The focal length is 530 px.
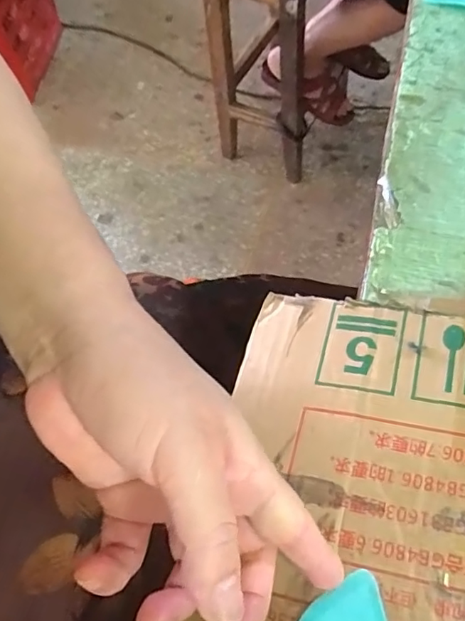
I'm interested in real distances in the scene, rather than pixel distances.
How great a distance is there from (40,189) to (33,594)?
21.7 centimetres

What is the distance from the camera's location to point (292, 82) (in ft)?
3.712

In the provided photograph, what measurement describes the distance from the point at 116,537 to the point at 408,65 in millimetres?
422

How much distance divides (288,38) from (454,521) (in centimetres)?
102.0

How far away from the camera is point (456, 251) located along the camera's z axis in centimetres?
34.7

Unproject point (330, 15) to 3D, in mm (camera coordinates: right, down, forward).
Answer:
(197, -565, 1033)

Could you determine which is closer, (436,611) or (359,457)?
(436,611)

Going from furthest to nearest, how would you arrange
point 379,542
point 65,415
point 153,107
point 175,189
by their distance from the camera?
point 153,107
point 175,189
point 379,542
point 65,415

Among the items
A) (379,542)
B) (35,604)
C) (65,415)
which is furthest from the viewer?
(35,604)

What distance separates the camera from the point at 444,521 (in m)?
0.253

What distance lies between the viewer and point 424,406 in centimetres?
28.5

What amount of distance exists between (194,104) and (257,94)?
177mm

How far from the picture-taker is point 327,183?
1290 mm

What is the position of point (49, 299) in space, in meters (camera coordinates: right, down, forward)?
(-0.069, -0.004, 0.220)

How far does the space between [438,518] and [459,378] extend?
0.259 feet

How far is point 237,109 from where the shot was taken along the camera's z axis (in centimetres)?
127.3

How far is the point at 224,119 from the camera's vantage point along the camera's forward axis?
1.317 meters

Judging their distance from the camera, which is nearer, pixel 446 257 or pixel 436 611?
pixel 436 611

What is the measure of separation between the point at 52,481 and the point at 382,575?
19.1 cm

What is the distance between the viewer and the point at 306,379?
1.031ft

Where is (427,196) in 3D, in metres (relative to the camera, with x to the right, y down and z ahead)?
(0.144, -0.082, 0.374)

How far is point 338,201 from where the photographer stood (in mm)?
1293

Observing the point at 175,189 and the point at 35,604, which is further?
the point at 175,189
